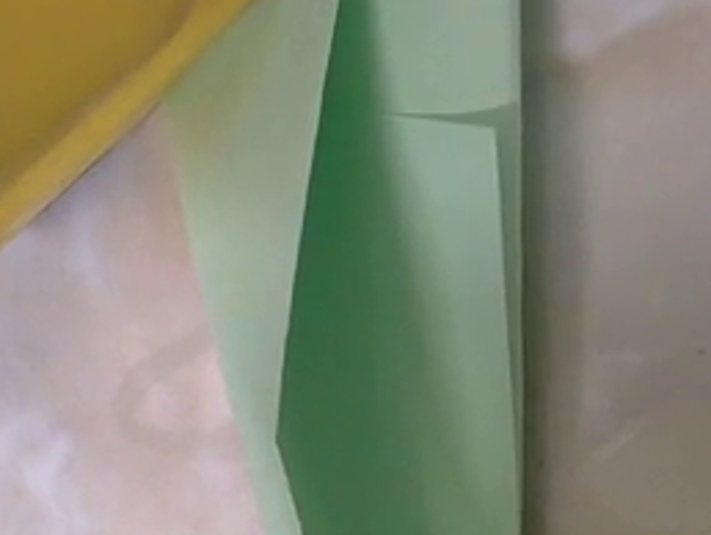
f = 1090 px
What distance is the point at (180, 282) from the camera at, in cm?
11.7 cm
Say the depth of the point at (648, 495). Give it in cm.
8.0 cm
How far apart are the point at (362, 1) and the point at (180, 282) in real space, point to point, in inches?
1.7 in
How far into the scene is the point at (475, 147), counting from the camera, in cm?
8.3 cm
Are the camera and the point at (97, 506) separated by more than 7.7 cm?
Yes
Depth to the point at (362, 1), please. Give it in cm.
8.7 cm
